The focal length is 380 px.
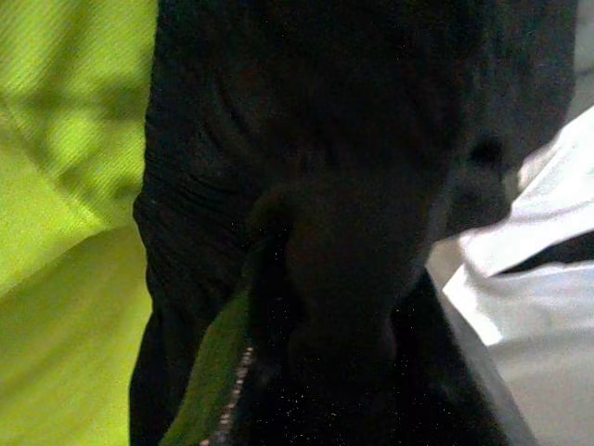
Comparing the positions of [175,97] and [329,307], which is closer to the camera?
[329,307]

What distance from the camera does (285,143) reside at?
0.082 m

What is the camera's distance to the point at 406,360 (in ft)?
0.186

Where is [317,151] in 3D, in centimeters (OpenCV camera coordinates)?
(0.4, -1.4, 7.5)

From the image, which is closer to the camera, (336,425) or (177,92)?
(336,425)

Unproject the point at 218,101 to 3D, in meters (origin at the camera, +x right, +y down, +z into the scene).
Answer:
(-0.020, -0.029, 0.093)

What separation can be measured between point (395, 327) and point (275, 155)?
45 mm

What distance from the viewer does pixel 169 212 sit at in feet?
0.355

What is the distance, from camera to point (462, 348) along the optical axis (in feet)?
0.183

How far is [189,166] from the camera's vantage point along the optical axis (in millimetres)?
103

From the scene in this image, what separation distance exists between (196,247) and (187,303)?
0.69 inches

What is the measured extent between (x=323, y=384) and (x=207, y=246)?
0.058 m

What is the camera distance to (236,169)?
9.4 centimetres

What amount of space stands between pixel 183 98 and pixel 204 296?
0.055 metres

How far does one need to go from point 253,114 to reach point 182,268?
5.0cm

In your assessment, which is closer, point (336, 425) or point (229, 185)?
point (336, 425)

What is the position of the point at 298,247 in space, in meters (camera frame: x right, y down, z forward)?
(0.000, 0.005, 0.062)

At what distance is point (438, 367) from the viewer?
0.054 metres

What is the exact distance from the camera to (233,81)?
8.9cm

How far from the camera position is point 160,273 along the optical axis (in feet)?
0.374
